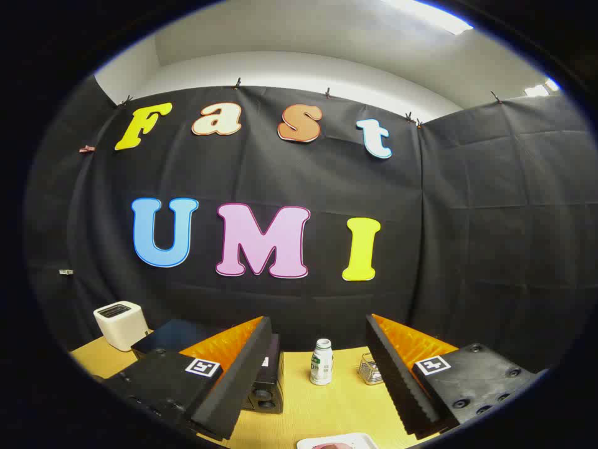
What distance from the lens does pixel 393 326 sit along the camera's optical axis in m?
0.106

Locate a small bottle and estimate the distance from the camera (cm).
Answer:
[322, 362], 39.9 cm

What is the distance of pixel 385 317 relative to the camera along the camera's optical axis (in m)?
0.834

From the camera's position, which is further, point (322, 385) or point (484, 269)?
point (484, 269)

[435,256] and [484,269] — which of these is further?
[435,256]

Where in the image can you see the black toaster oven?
(263, 381)

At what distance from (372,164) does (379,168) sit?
0.041 metres

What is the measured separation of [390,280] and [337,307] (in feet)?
0.964

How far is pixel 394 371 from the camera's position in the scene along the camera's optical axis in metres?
0.064

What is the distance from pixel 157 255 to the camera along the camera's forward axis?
27.57 inches

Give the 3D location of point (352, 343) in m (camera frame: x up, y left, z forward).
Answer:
(-0.648, -0.241, 0.792)

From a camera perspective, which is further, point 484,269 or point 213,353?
point 484,269

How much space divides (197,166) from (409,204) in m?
1.009

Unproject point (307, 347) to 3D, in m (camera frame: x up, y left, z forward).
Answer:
(-0.628, -0.021, 0.756)

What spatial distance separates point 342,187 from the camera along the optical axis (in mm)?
857

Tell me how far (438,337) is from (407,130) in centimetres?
131.6

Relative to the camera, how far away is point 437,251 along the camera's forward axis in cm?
82.2

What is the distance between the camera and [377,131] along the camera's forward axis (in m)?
0.920

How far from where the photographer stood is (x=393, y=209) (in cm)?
89.3

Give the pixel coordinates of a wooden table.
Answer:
(316,412)
